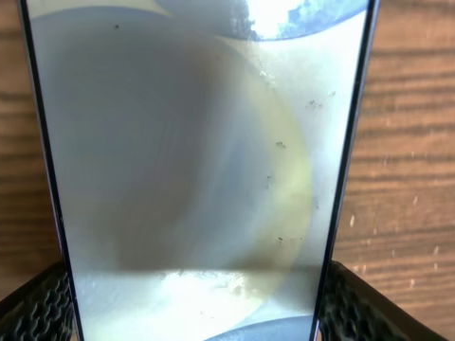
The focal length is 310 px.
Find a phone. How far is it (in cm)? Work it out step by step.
Location: (197, 93)
Opposite edges: (46, 170), (346, 170)
Size in pixels = 346 - 46 = 300 px
Physical size ≈ 8.3 cm
Distance from the camera = focal length × physical size / size in pixels = 310 × 8.3 / 300 = 8.6 cm
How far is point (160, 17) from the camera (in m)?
0.069
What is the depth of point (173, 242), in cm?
9.1
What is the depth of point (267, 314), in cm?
10.0
